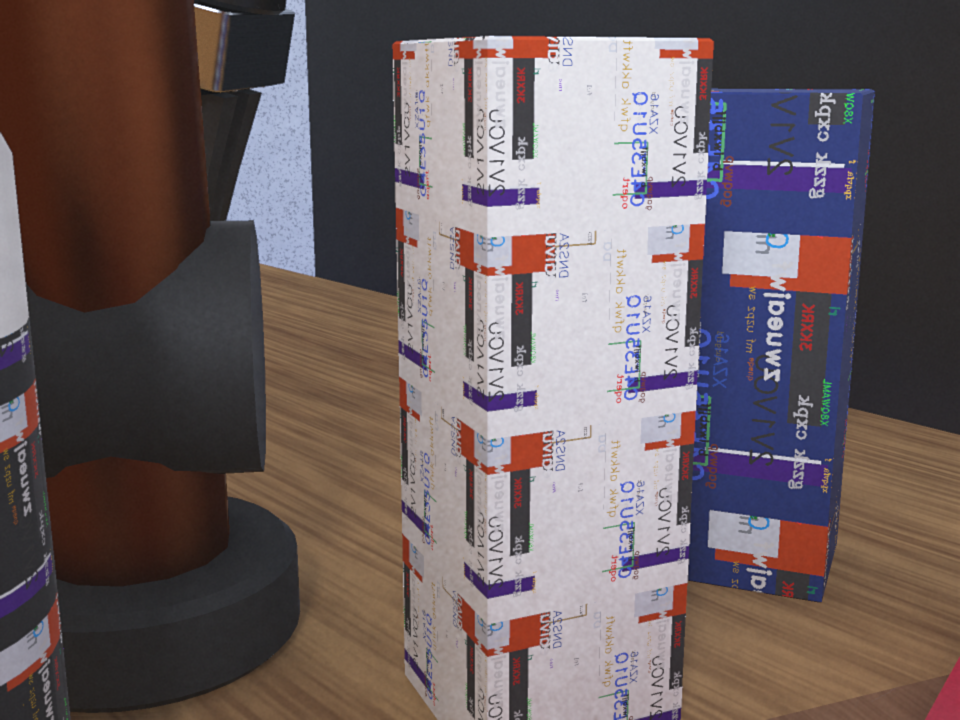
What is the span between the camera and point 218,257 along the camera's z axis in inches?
14.52

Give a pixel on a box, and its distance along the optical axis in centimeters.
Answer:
(548, 368), 30.5 centimeters

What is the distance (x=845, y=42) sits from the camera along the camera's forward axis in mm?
768

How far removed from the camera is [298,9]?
3.00 meters

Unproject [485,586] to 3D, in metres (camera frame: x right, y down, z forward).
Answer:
(0.002, 0.063, 0.315)

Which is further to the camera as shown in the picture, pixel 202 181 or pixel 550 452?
pixel 202 181

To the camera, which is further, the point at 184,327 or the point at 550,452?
the point at 184,327

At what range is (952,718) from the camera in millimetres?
232

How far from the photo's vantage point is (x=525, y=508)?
1.026 ft

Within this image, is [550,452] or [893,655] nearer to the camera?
[550,452]

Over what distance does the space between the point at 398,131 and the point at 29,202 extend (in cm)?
11.3

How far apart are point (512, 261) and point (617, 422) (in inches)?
2.28

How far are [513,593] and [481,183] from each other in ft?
0.37

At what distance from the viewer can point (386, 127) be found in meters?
1.17

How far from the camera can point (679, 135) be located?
12.01 inches

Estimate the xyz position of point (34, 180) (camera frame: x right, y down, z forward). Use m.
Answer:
(-0.133, -0.054, 0.339)

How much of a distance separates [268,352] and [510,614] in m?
0.55

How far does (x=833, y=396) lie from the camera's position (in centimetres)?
42.5
